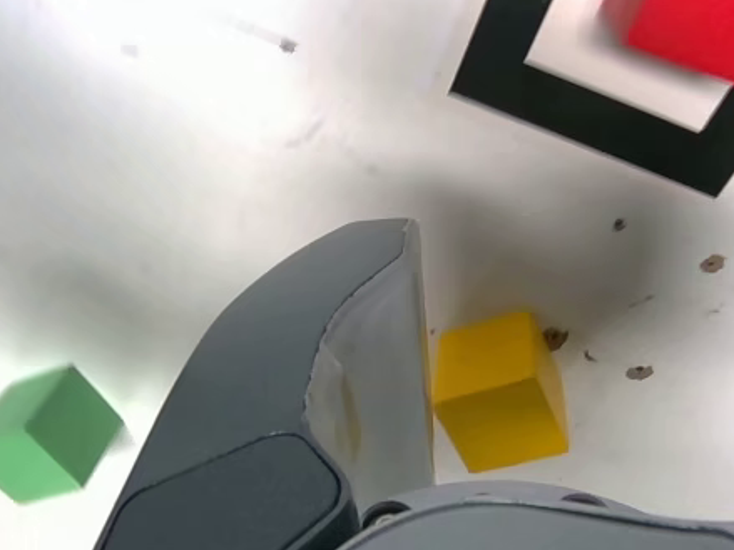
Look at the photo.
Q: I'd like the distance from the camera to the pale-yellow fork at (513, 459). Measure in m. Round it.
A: I can't find the pale-yellow fork in this picture.
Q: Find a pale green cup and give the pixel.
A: There isn't a pale green cup in this view.
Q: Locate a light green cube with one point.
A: (39, 432)
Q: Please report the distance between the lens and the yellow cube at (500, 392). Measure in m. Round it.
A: Roughly 0.22 meters from the viewpoint.
